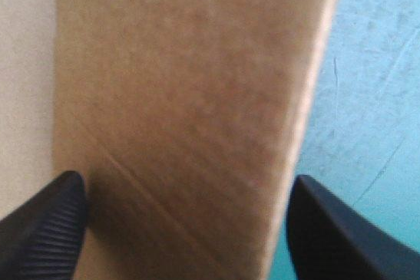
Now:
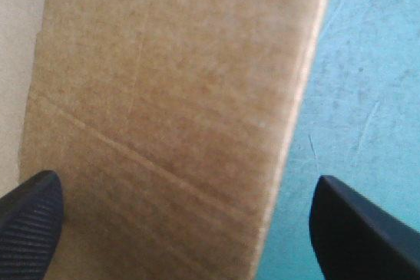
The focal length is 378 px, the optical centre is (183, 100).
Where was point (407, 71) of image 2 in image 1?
out of view
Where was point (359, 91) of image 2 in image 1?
[400, 13]
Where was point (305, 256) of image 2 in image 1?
hidden
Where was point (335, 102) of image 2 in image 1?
[370, 23]
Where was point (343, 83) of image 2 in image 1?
[384, 1]
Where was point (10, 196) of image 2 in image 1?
on the gripper
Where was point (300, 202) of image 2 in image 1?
[312, 131]
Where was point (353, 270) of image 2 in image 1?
on the gripper
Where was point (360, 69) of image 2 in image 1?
out of view
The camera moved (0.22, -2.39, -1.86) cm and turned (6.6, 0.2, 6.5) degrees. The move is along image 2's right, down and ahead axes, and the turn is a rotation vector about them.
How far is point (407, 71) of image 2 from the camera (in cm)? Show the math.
In image 1: out of view, so can't triangulate
Estimated depth ≈ 18.3 cm
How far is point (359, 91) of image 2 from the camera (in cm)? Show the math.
In image 1: (400, 13)
Lens distortion: small
Corrected for the turn = (400, 13) rotated by (-6.6, -0.2, -6.5) degrees = (385, 35)
Shift in y = 35 - 91 = -56 px
Pixels from centre = 35 - 100 = -65 px
Depth = (focal length × move down - pixels from centre × move ahead) / shift = (378 × (-2.39) - (-65) × (-1.86)) / (-56) = (-903.42 - 120.9) / (-56) = -1024.32 / (-56) = 18.3 cm
